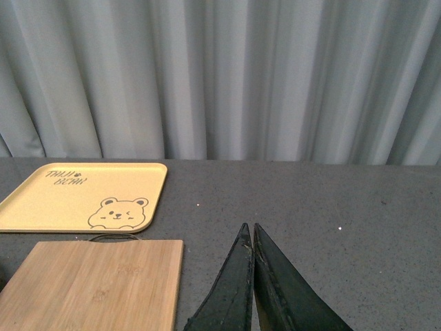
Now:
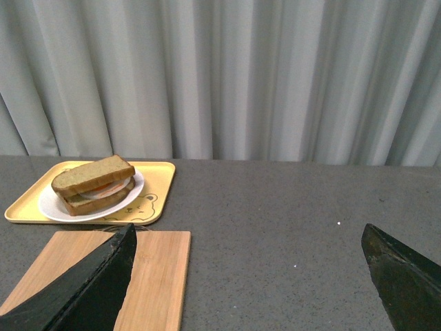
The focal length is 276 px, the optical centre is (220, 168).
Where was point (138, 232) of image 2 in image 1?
[126, 242]
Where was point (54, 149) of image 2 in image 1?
[39, 150]
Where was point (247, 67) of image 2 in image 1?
[242, 62]
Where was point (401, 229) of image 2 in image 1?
[405, 235]
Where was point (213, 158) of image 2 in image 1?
[208, 158]
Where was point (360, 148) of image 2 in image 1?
[360, 147]
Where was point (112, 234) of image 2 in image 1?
[99, 244]
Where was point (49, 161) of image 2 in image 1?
[34, 162]
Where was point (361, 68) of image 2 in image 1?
[362, 63]
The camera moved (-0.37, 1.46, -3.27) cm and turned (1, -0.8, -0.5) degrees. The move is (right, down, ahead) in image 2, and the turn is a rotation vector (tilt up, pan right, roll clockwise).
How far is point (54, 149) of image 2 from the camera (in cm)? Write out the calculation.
Same point in image 1: (39, 150)
Lens distortion: small
Without the rotation = (39, 150) rotated by (-1, 0.8, 0.5) degrees = (45, 153)
Shift in x = 45 - 54 = -9 px, too small to triangulate
Depth ≈ 75.9 cm
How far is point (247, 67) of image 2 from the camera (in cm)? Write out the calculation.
Same point in image 1: (242, 62)
Lens distortion: small
Without the rotation = (242, 62) rotated by (-1, 0.8, 0.5) degrees = (247, 68)
Shift in y = 68 - 67 = 1 px, too small to triangulate
Depth ≈ 63.3 cm
